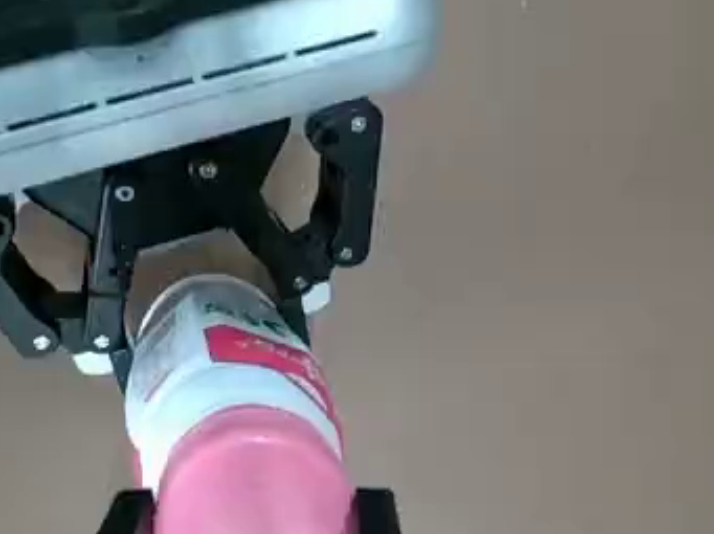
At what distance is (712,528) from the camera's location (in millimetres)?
403

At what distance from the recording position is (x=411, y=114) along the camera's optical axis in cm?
35.8

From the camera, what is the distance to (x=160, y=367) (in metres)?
0.18

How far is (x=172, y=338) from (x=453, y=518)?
0.23m

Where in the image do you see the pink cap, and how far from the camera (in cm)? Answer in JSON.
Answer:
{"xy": [243, 516], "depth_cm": 14.5}

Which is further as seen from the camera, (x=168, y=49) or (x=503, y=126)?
(x=503, y=126)

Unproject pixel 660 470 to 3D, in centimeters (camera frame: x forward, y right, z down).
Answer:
(39.5, 14.3, 9.6)

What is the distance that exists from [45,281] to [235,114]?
98mm

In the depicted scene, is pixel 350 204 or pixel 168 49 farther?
pixel 350 204

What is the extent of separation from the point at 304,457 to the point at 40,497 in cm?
23.2

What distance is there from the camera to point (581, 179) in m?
0.38

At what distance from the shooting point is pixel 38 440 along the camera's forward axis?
1.090ft

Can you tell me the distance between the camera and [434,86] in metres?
0.36

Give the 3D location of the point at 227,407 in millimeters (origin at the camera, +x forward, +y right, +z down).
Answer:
(155, -25, 27)

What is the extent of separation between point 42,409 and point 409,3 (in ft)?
0.87

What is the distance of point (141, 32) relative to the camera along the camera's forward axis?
10.9 cm

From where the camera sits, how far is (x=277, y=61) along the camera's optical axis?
0.409ft

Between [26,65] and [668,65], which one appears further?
[668,65]
